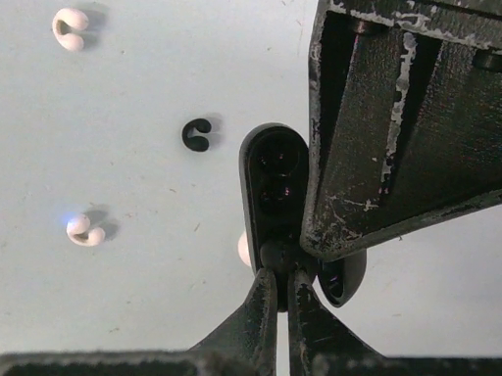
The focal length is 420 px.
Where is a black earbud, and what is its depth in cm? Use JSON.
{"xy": [197, 143], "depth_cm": 34.0}
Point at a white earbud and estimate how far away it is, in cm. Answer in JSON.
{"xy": [90, 239], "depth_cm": 32.9}
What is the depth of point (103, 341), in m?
0.354
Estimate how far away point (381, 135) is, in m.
0.108
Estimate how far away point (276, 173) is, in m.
0.150
